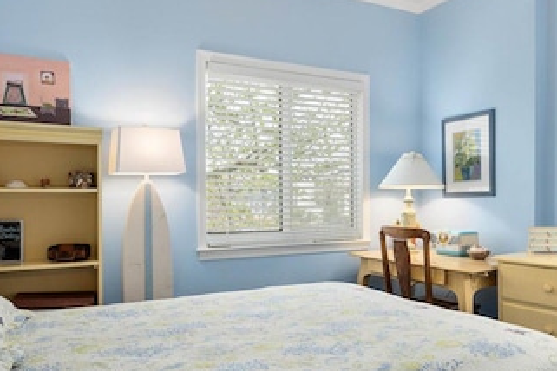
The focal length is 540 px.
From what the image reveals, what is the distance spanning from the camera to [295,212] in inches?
155

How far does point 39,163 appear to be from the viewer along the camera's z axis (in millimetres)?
3215

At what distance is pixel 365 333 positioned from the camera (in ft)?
5.62

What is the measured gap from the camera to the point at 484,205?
3.72 m

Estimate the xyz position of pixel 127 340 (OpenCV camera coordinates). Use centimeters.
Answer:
(-48, 51, 176)

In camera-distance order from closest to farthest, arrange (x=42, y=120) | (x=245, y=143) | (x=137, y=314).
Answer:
(x=137, y=314)
(x=42, y=120)
(x=245, y=143)

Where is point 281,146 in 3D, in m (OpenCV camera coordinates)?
(0.04, -0.27, 3.92)

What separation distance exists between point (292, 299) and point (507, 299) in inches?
51.8

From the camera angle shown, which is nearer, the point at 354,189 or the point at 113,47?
the point at 113,47

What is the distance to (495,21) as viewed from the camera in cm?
370

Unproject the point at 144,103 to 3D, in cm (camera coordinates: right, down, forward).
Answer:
(-80, -49, 350)

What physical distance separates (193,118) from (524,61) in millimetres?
2195

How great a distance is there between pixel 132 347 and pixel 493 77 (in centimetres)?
309

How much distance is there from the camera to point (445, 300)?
3164mm

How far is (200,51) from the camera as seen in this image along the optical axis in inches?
144

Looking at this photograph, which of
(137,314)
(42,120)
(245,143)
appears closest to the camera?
(137,314)

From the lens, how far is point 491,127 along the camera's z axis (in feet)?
12.1

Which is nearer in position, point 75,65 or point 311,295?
point 311,295

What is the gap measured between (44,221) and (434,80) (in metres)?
2.97

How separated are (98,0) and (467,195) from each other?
2738 millimetres

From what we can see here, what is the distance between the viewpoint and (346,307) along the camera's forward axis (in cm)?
214

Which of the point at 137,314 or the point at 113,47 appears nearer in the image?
the point at 137,314

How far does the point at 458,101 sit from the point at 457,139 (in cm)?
29
